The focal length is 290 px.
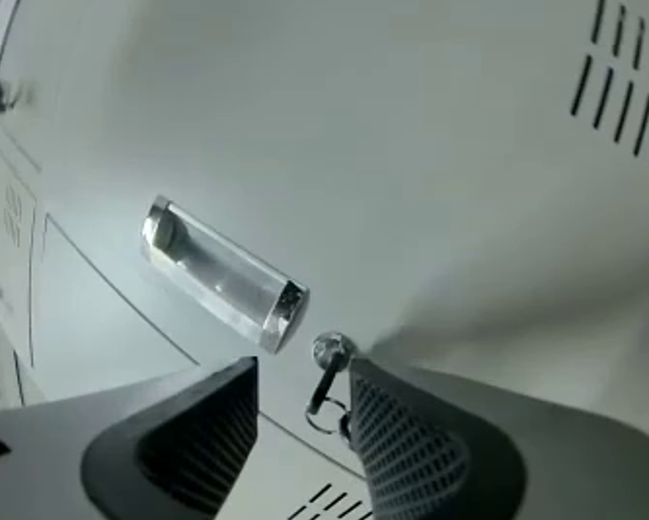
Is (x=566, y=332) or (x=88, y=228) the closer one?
(x=566, y=332)

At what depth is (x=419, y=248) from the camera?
123 millimetres

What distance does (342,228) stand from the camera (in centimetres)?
13.1

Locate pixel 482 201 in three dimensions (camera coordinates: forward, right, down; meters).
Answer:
(0.112, 0.065, -0.023)

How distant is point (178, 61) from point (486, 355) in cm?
22.6

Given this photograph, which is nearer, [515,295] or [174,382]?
[174,382]

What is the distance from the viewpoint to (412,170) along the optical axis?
117 mm

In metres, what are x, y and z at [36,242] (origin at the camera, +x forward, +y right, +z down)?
(0.224, -0.296, -0.009)

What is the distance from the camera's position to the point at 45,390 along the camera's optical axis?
0.288 m

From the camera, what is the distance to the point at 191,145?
0.145m

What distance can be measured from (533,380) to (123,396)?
0.527ft

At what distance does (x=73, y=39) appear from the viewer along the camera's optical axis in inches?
6.41

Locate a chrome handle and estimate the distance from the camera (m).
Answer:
(229, 275), 0.153 m

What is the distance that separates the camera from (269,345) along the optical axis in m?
0.154

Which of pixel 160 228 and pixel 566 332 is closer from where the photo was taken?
pixel 566 332

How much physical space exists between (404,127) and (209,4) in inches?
5.33

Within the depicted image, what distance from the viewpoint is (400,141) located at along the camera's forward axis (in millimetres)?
116

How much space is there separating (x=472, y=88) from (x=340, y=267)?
0.317ft
